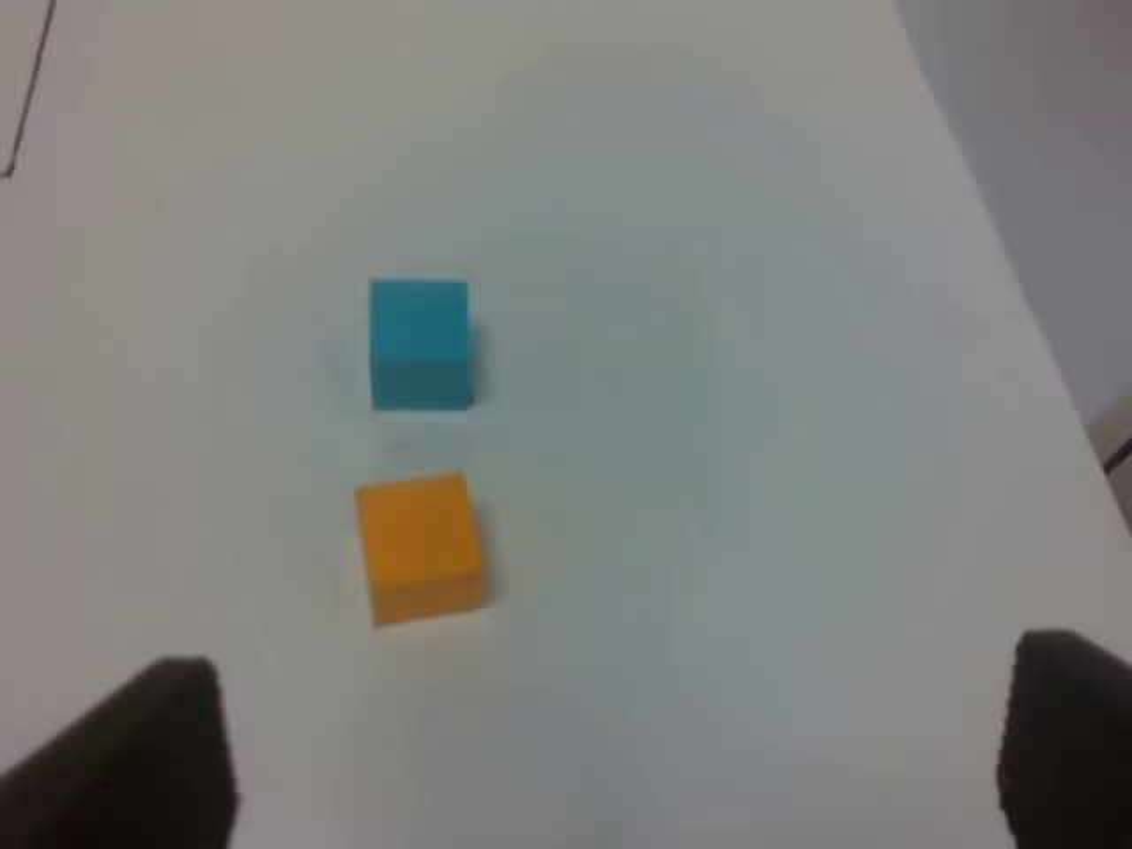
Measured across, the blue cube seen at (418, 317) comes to 1.6 inches.
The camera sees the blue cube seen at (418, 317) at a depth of 17.3 inches.
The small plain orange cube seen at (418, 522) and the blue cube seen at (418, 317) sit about 3.8 inches from each other.
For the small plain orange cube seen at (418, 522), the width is 1.5 inches.
